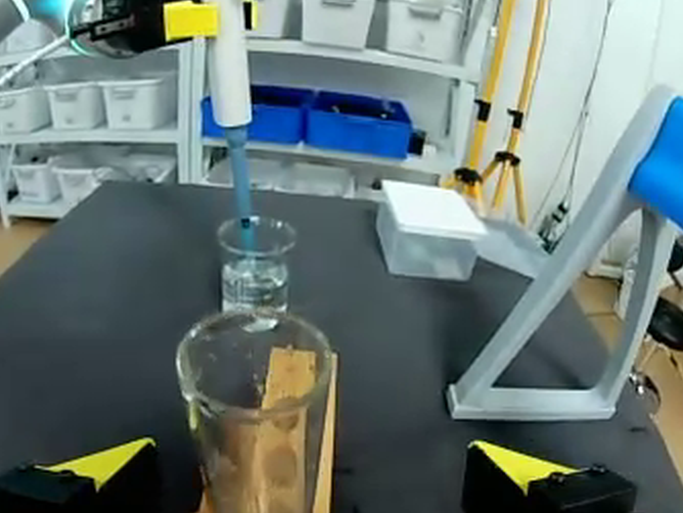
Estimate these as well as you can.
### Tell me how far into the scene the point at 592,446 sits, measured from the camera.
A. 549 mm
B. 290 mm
B.

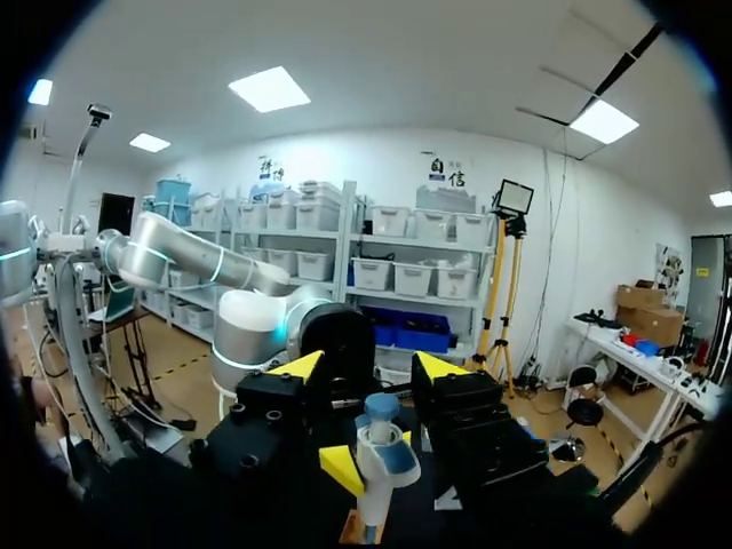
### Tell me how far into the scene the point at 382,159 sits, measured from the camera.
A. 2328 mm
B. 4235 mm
A.

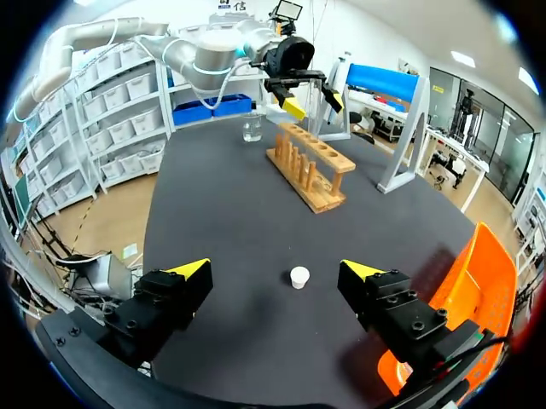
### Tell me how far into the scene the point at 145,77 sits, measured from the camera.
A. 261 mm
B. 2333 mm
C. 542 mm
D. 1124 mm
D.

